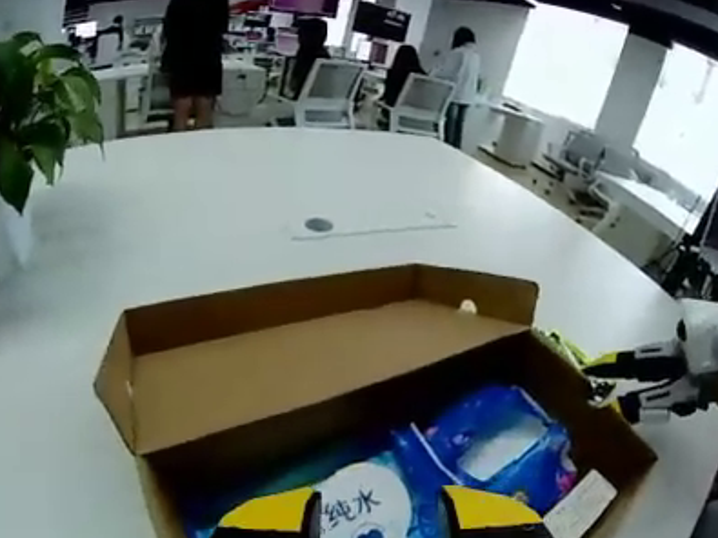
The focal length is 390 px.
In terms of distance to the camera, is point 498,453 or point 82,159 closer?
point 498,453

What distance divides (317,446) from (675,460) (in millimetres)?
408

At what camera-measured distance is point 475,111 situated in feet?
13.10

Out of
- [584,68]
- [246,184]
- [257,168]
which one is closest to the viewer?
[246,184]

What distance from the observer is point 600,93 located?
13.184 ft

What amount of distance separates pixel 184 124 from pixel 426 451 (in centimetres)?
280.5

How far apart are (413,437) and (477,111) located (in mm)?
4460

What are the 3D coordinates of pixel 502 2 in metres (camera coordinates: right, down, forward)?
(2.217, -4.503, 4.910)

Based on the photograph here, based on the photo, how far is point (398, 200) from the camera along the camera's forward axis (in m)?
0.70

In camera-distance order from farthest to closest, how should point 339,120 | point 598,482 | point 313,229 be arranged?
point 339,120, point 313,229, point 598,482

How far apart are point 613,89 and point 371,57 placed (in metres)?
3.16

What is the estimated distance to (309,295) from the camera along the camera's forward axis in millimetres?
353

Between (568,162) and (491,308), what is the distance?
4788 millimetres

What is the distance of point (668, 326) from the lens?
542mm

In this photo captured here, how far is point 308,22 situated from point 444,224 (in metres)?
2.64

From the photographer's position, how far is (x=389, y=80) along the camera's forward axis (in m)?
3.01

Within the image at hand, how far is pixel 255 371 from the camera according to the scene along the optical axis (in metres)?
0.24

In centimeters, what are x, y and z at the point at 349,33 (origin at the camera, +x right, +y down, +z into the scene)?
(-13.1, -251.1, 353.6)

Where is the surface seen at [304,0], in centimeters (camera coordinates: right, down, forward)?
(-49.2, -231.4, 268.8)

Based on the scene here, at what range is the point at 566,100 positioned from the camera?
444.8cm

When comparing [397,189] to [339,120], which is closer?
[397,189]

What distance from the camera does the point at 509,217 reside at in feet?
2.50

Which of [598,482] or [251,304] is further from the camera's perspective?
[251,304]
